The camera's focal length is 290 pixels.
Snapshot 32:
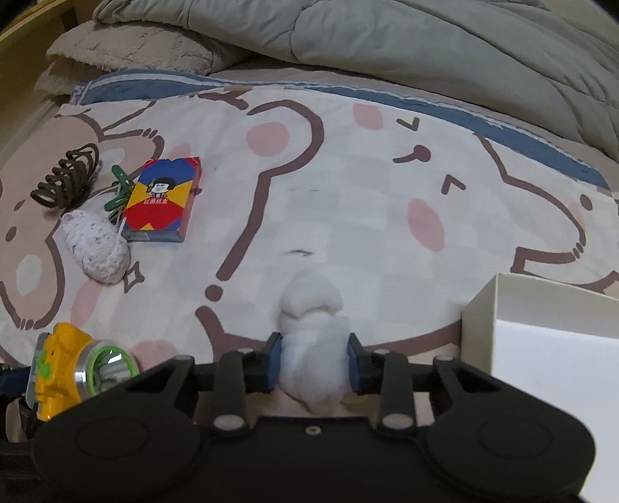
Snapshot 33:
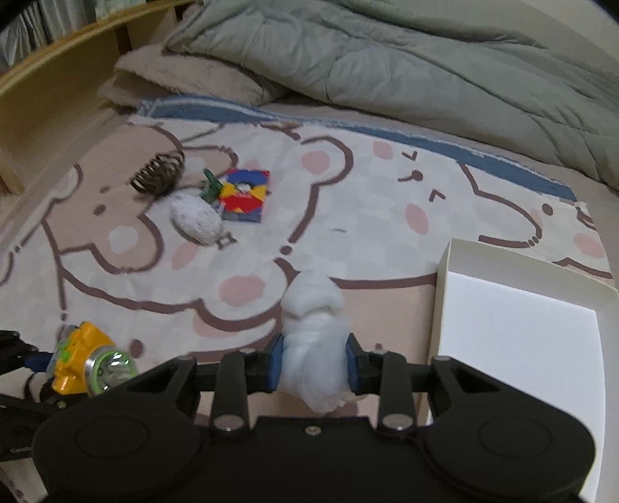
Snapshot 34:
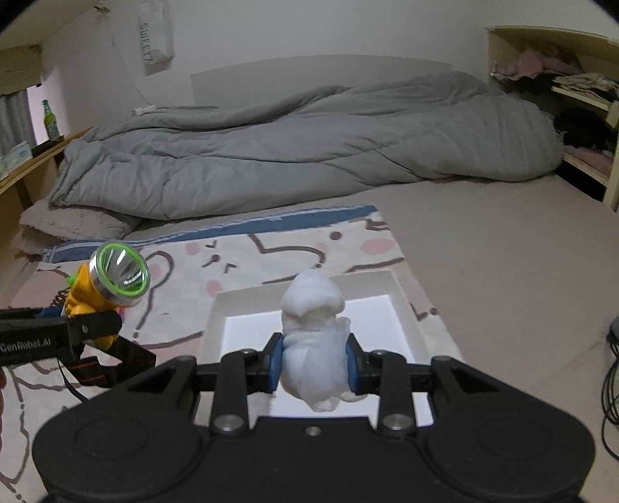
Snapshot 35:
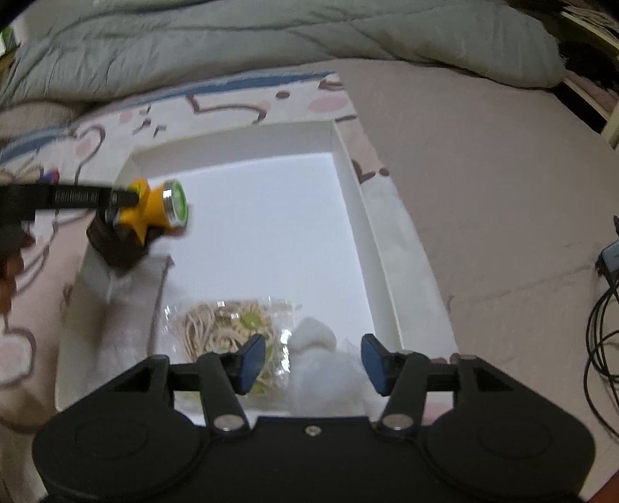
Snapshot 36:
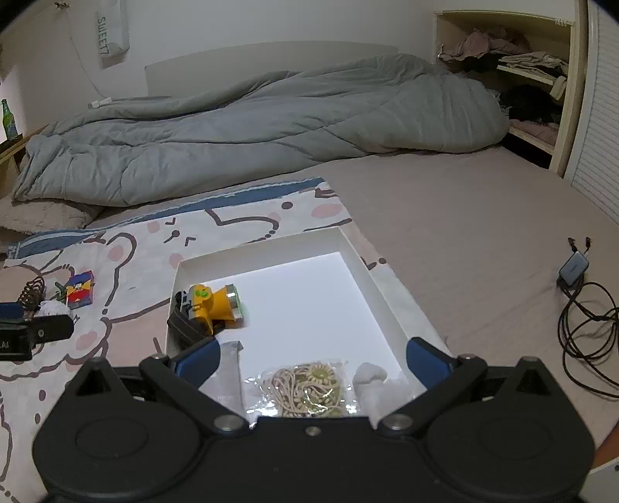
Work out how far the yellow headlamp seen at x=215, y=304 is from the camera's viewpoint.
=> 35.9 cm
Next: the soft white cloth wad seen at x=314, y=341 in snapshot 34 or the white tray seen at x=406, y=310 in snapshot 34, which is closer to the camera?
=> the soft white cloth wad
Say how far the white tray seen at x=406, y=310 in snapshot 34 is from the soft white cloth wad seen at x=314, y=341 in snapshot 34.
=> 27.1 cm
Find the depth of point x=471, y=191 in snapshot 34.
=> 73.0 cm
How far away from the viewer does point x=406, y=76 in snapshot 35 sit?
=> 53.4 cm
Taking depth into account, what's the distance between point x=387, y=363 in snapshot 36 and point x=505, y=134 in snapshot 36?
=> 111.6 cm
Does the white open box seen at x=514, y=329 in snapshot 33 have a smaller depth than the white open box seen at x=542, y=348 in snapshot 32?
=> no
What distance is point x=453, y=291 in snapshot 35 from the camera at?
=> 26.5 cm
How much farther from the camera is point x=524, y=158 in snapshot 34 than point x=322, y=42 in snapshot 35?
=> 20.1 cm
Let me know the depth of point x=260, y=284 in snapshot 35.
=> 25.2 cm
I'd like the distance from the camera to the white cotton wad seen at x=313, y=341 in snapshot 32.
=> 12.4 cm
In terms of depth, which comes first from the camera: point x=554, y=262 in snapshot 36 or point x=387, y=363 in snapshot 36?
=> point x=387, y=363 in snapshot 36
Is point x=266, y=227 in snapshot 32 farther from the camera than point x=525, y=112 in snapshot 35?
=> no
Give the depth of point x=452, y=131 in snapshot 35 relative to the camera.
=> 41.8 cm
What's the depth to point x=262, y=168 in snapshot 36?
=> 74.4 cm
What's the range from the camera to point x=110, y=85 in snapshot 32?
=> 31.8 cm
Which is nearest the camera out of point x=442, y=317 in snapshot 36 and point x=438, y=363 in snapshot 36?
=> point x=438, y=363 in snapshot 36
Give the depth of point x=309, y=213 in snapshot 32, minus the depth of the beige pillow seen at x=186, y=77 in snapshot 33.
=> -25.7 cm
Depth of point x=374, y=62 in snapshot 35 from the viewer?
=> 56.8 cm
